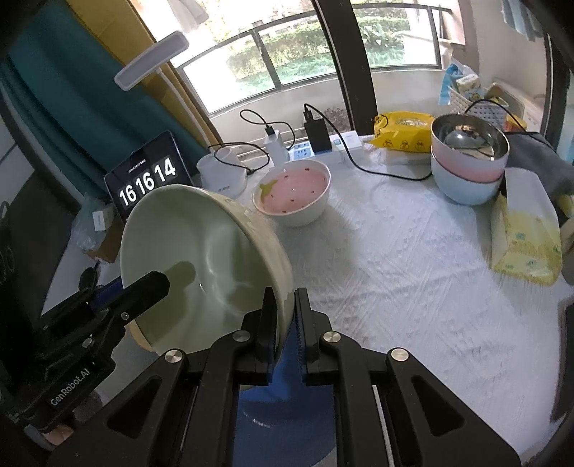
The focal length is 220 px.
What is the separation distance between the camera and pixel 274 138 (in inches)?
14.89

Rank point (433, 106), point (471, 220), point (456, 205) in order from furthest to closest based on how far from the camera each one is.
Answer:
point (433, 106)
point (456, 205)
point (471, 220)

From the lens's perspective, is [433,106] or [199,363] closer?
[199,363]

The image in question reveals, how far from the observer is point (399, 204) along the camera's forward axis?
0.966 ft

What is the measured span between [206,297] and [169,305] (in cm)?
3.1

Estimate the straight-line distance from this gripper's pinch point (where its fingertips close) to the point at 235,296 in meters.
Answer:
0.044

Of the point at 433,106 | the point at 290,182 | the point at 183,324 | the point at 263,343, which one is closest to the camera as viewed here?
the point at 263,343

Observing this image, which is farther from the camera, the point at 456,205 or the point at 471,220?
the point at 456,205

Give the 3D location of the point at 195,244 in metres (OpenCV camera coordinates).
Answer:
(-0.066, 0.007, 0.156)

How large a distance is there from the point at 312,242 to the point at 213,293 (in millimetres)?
184

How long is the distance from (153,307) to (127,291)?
0.107ft

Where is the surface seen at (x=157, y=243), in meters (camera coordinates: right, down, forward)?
(-0.088, 0.006, 0.137)

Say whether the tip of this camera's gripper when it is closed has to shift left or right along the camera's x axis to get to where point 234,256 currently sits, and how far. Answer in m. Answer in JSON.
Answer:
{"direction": "left", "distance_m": 0.036}

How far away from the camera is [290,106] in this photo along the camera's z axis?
1.672 meters

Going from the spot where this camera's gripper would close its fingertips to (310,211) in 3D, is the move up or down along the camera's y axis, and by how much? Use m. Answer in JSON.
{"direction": "up", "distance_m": 0.068}

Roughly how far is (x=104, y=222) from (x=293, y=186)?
483mm

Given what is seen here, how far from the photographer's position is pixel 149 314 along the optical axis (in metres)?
0.130

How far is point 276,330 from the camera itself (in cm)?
8.6

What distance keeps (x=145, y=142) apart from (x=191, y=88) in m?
1.688

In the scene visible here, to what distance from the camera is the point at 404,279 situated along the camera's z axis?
23.1 cm

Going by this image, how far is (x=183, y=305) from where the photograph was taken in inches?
5.82

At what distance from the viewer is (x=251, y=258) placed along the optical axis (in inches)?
5.81

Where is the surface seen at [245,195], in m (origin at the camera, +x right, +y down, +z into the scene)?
(-0.077, -0.080, 0.438)

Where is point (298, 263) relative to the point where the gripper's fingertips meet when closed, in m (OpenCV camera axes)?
(0.019, 0.002, 0.171)

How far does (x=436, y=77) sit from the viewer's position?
1161mm

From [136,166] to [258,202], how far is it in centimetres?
37.3
